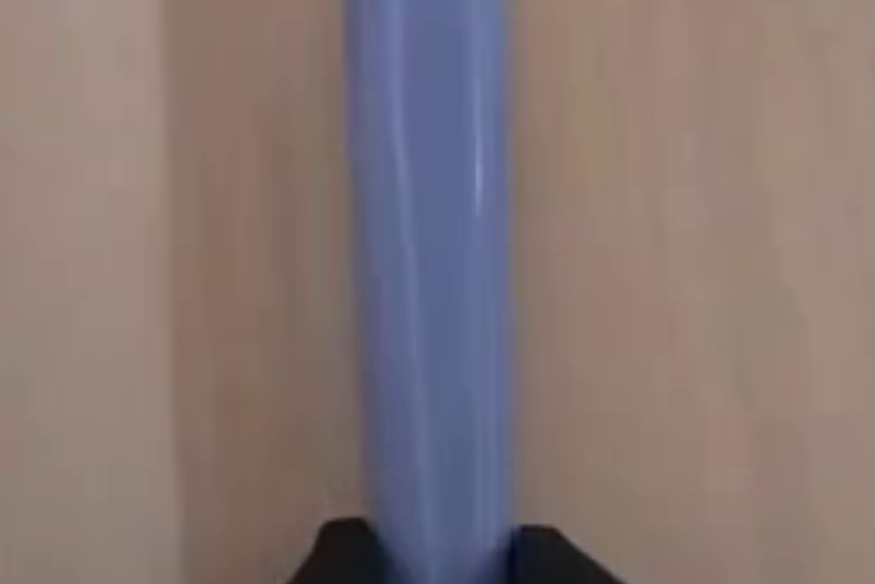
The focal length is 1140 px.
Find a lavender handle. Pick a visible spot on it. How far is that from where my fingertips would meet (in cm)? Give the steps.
Where the fingertips would meet: pixel (464, 571), depth ~ 10.9 cm
Lavender handle: pixel (425, 8), depth ~ 11.1 cm
Forward = object depth - fingertip depth = 11.1 - 10.9 = 0.2 cm
Right of the fingertips ~ -0.4 cm
Down from the fingertips ~ -5.4 cm
Total distance = sqrt(forward**2 + right**2 + down**2) = sqrt(0.2**2 + (-0.4)**2 + (-5.4)**2) = 5.4 cm
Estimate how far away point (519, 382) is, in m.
0.112
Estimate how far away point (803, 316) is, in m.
0.114
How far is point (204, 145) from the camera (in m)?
0.117
